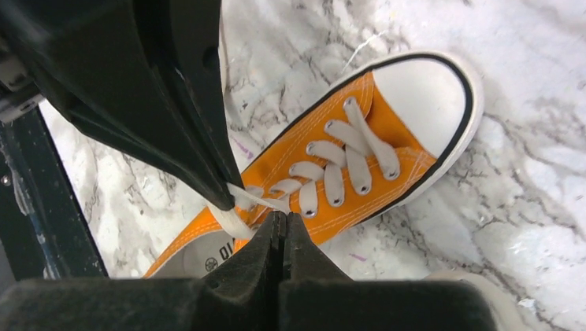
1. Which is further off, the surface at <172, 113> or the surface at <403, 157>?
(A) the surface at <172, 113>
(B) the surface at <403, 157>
(B)
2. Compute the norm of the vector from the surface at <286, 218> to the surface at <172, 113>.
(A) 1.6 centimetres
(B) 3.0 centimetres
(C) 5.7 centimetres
(C)
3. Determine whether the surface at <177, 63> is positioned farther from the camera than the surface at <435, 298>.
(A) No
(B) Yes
(B)
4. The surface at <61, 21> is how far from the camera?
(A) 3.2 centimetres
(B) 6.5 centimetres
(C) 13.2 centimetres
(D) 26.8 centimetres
(B)
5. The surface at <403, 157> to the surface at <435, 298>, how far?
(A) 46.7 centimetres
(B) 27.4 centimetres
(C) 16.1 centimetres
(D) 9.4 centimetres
(C)
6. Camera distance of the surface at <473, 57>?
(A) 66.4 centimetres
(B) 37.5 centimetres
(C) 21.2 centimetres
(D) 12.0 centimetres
(C)
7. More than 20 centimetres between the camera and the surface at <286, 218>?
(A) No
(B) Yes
(A)
